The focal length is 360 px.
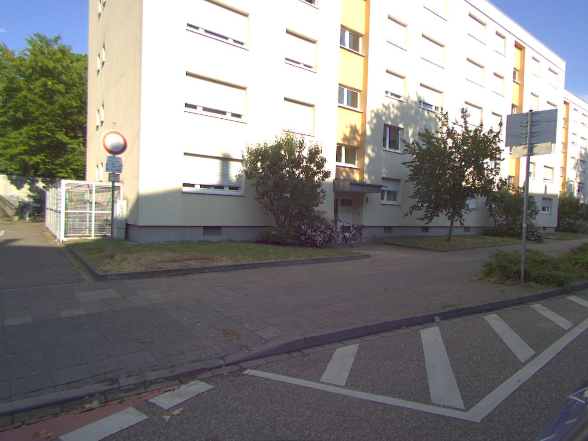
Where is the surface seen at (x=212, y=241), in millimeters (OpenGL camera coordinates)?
(-2916, -742, -13084)

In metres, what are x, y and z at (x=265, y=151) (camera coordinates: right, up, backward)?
(-1.00, 2.37, -12.90)

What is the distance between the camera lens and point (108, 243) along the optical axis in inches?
454

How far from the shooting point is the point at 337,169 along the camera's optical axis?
58.0 feet

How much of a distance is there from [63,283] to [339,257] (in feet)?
23.5

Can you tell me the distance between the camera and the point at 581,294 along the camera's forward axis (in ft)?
25.4

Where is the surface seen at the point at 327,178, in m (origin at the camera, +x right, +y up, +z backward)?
(1.57, 1.89, -16.88)

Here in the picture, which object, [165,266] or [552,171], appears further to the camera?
[552,171]

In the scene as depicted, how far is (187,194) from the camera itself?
12.9 metres

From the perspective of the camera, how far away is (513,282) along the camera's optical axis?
8337mm

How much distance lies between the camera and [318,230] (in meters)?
12.9

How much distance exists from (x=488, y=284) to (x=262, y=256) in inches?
215

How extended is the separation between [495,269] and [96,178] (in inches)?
727

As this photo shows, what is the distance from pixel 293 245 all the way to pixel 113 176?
832 centimetres

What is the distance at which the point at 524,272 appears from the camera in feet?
28.9

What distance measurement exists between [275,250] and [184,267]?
12.4 ft

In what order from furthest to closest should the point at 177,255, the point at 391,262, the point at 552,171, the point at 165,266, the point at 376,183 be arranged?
the point at 552,171 > the point at 376,183 > the point at 391,262 > the point at 177,255 > the point at 165,266

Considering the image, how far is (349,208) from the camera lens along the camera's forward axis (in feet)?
61.9

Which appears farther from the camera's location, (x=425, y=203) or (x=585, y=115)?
(x=585, y=115)

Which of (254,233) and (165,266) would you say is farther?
(254,233)

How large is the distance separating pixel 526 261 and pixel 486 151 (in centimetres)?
765

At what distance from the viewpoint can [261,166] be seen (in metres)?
12.7

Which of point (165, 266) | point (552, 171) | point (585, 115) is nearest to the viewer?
point (165, 266)
